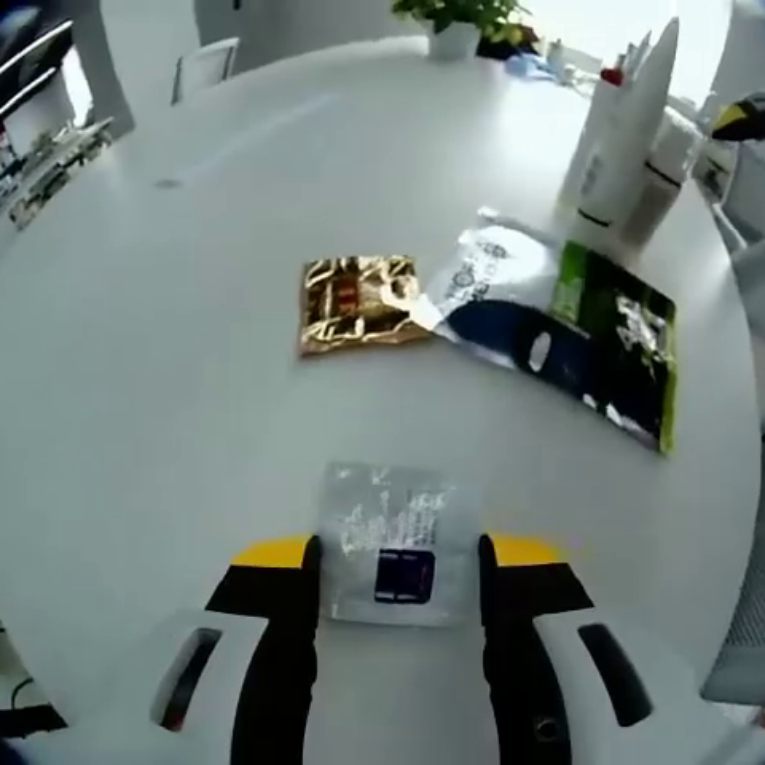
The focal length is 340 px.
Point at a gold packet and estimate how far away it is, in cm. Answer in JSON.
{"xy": [356, 298], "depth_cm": 16.9}
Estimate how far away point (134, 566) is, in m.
0.113
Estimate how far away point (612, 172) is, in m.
0.126
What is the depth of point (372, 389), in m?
0.150
